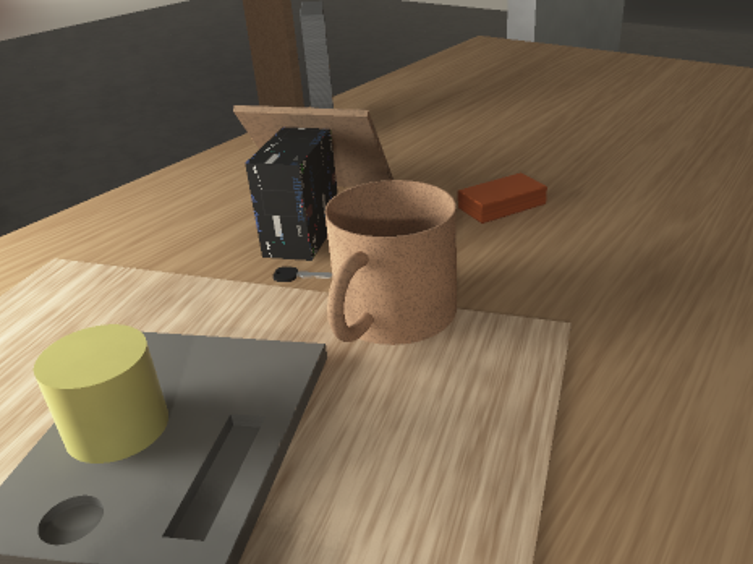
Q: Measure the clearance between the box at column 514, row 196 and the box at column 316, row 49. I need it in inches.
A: 8.8 inches.
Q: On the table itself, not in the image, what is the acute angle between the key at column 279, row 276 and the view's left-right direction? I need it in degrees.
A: 10 deg.
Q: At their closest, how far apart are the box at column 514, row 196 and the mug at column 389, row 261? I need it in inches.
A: 4.3 inches.
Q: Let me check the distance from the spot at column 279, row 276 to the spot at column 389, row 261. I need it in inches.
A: 5.8 inches.
